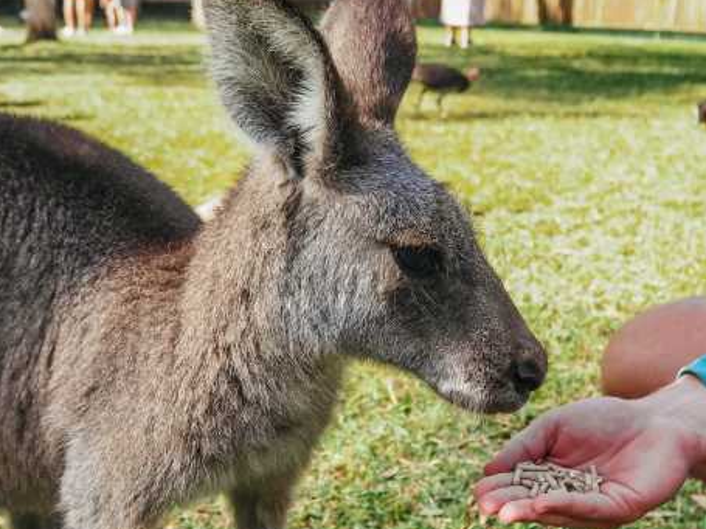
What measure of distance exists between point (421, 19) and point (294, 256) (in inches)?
695

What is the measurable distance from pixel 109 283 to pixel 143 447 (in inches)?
11.7

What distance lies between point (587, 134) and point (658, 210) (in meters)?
2.08

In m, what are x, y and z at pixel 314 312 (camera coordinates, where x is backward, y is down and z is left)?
(-1.70, 0.07, 0.06)

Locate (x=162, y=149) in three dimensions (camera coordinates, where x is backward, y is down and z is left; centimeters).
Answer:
(-584, -58, 97)

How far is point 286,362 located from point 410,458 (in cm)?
101

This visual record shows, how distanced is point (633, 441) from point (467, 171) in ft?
13.5

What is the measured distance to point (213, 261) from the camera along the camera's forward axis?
1.77m

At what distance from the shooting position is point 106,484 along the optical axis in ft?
5.67

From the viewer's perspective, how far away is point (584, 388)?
2.98m

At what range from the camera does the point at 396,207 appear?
1671 millimetres

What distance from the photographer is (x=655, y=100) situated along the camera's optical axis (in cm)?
866

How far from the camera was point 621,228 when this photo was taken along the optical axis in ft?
15.1

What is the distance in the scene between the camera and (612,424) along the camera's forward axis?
1539mm

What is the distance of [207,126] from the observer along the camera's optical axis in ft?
21.9

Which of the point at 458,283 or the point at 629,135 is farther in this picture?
the point at 629,135

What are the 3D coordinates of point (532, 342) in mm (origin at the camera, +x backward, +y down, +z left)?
(-1681, 114, -263)

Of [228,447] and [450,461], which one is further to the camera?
[450,461]

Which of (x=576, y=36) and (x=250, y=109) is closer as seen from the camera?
(x=250, y=109)

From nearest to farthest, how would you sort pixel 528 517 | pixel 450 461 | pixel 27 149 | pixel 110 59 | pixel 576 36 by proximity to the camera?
1. pixel 528 517
2. pixel 27 149
3. pixel 450 461
4. pixel 110 59
5. pixel 576 36

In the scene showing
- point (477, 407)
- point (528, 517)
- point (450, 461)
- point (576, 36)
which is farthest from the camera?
point (576, 36)

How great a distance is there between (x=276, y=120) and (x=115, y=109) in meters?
5.90

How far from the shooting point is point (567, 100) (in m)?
8.60
